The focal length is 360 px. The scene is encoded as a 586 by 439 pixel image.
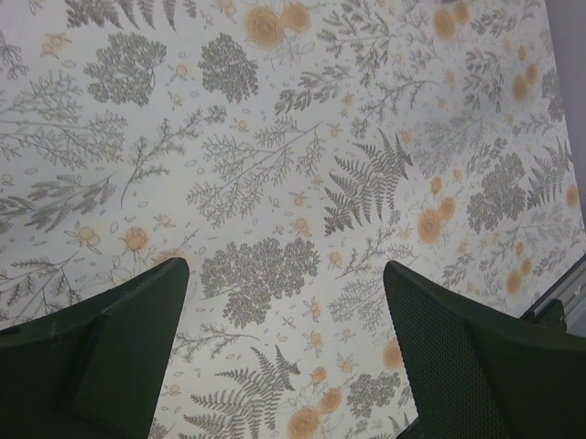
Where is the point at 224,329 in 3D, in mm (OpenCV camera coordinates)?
(-60, 105, 353)

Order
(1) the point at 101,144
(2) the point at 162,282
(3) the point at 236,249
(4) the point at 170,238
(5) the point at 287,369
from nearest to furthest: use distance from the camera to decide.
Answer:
(2) the point at 162,282, (1) the point at 101,144, (4) the point at 170,238, (3) the point at 236,249, (5) the point at 287,369

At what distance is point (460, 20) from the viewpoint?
1.567 feet

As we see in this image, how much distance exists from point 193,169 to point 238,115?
0.226ft

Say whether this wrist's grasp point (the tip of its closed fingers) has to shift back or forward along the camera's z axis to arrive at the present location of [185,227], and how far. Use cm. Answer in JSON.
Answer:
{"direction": "forward", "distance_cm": 18.0}

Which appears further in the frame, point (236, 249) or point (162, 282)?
point (236, 249)

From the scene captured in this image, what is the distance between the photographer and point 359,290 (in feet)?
1.400

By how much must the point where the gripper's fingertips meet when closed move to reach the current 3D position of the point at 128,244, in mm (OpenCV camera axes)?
(-134, 1, 159)

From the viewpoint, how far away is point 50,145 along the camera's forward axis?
10.96 inches

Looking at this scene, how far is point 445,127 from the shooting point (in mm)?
477

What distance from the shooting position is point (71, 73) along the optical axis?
0.282m

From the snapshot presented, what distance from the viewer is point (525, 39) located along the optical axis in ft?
1.788

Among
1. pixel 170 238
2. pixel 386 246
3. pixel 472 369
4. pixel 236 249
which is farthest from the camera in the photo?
pixel 386 246

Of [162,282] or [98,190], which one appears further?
[98,190]

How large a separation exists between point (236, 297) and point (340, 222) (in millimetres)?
142

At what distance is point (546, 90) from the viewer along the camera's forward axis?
579mm

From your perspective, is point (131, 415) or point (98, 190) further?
point (98, 190)

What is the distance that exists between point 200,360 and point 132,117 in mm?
231

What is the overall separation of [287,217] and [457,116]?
293 mm

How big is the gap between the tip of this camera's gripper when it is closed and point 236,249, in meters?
0.209

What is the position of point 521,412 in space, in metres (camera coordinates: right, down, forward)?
(0.042, 0.034, 0.063)

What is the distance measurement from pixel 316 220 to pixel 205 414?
225 mm

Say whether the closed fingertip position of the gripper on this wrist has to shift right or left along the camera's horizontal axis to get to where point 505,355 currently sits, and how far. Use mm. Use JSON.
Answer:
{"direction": "right", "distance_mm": 42}

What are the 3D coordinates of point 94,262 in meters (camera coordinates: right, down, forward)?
(-0.159, 0.034, 0.298)

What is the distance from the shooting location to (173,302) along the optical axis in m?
0.135

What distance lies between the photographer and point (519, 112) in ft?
1.805

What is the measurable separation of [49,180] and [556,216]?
2.419 feet
